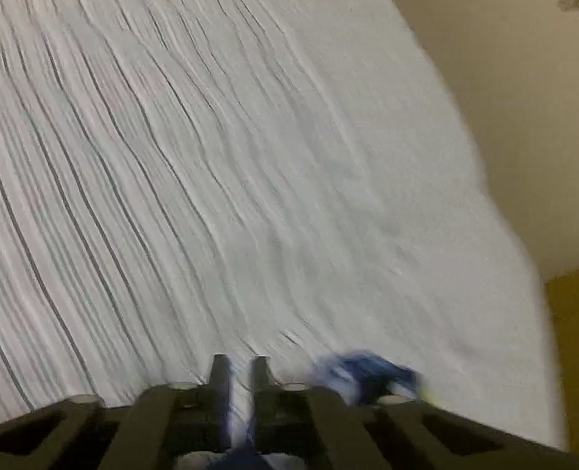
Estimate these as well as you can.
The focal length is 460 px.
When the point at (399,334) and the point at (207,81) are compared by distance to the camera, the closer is the point at (207,81).
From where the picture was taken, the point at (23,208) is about 16 centimeters away.
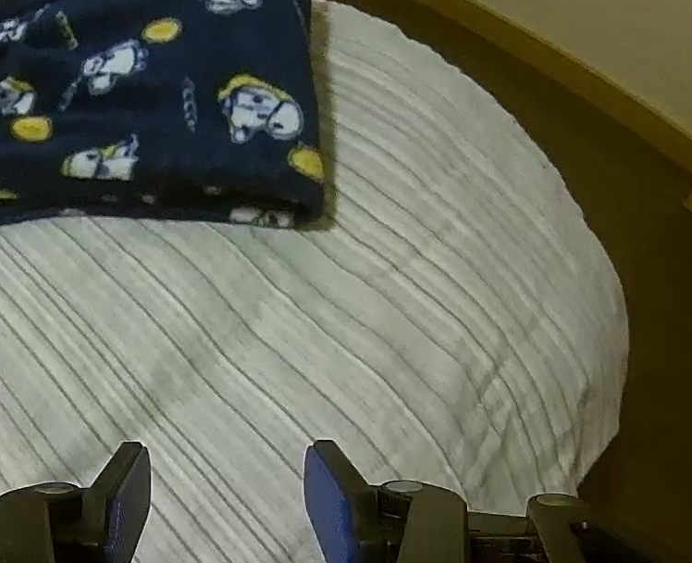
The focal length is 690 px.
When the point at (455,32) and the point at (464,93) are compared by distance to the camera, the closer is the point at (464,93).
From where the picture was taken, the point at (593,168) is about 124 centimeters away.
